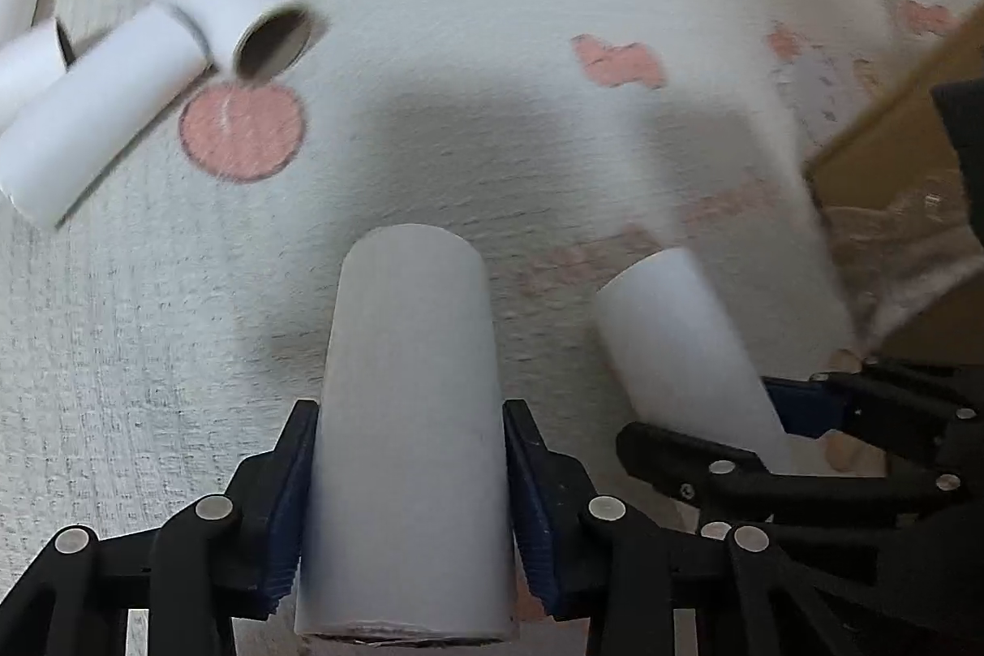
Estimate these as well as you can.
The white cardboard tube has a width of 1.6 in.
Measured from the camera, the white cardboard tube is 3.8 in away.
